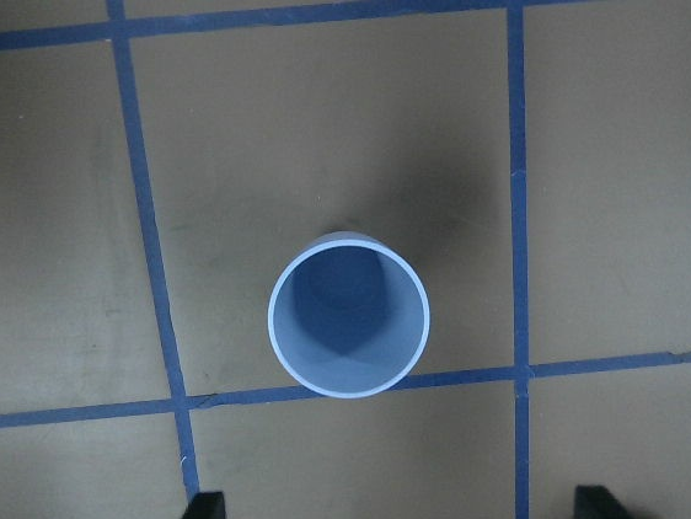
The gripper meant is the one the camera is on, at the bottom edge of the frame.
Input: Tell me the gap between the fingertips and the cup located at (349, 315).
1. 8.8 in
2. 4.2 in
Output: 1. 8.8 in
